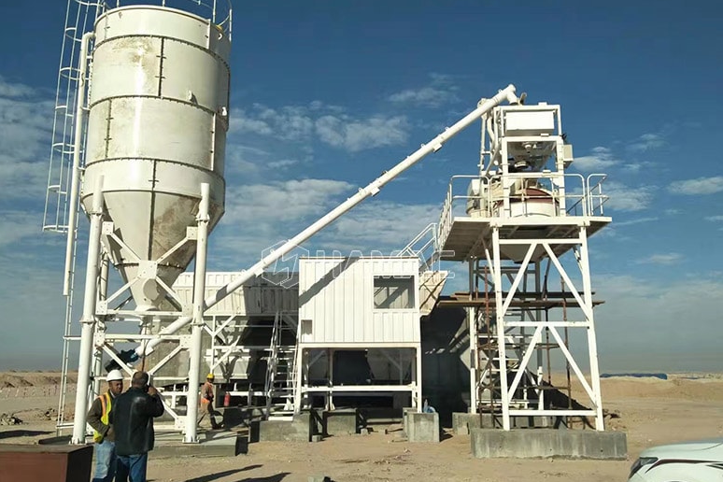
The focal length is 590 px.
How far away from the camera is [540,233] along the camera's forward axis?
63.2 ft

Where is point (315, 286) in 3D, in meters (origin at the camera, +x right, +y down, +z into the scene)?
(-1.70, 1.67, 21.88)

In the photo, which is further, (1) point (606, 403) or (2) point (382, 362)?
(1) point (606, 403)

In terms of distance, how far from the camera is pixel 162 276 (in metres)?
17.8

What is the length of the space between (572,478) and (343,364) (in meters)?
16.1

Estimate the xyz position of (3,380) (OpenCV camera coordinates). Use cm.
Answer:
(-4294, 1675, 7087)

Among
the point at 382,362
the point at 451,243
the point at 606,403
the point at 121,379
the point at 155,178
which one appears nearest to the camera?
the point at 121,379

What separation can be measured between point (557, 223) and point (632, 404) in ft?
82.5

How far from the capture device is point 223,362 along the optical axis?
26.0 m

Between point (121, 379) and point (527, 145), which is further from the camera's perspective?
point (527, 145)

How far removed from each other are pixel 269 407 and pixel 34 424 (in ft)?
40.0

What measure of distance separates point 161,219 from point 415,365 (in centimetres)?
1112

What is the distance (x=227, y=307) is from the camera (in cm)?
2611

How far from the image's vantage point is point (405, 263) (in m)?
22.1

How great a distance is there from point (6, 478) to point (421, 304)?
16.6 metres

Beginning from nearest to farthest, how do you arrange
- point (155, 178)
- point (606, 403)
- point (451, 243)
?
1. point (155, 178)
2. point (451, 243)
3. point (606, 403)

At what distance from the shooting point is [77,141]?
725 inches

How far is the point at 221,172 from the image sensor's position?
61.9 feet

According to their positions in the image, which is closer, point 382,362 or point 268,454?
point 268,454

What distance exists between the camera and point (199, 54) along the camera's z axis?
1798 centimetres

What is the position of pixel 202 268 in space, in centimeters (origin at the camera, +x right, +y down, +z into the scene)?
(-454, 79, 1688)

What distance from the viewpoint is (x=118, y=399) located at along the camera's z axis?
346 inches

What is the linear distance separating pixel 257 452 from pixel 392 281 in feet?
26.0
